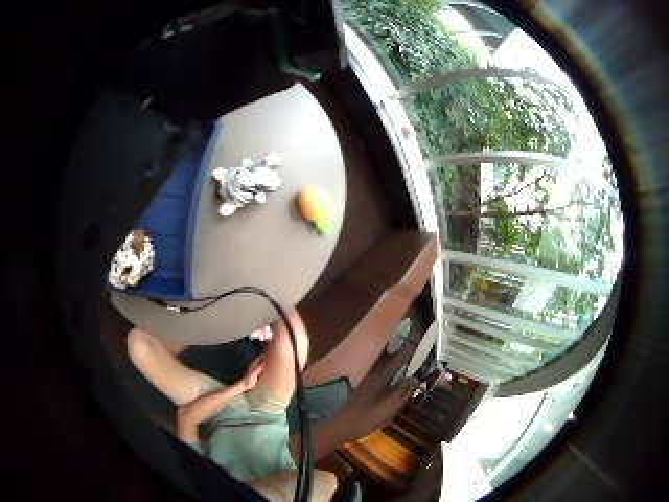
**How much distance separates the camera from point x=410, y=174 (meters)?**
Its depth is about 1.073 m.

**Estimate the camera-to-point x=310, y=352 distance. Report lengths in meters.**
0.735 m, roughly.

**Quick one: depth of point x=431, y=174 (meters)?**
The camera is 1.250 m from point x=431, y=174.

